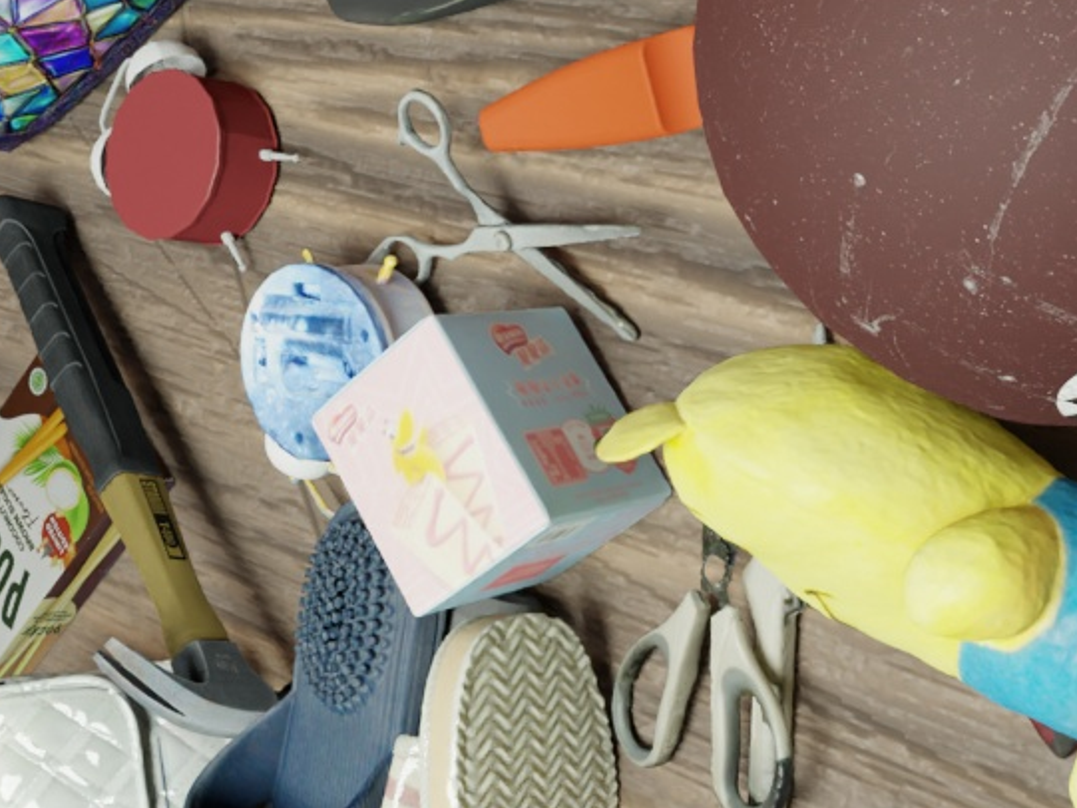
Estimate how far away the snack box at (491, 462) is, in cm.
73.0
